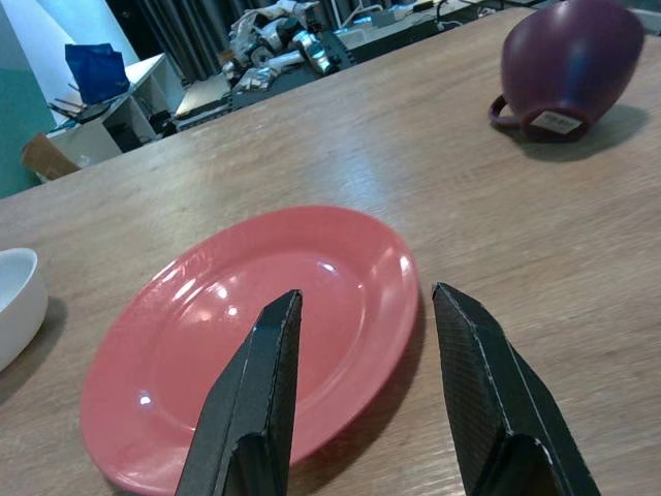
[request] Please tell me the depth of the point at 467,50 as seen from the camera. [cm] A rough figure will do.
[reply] I'd say 51cm.
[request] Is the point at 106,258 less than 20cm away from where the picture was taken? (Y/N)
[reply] N
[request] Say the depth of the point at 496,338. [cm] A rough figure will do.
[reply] Roughly 8cm.
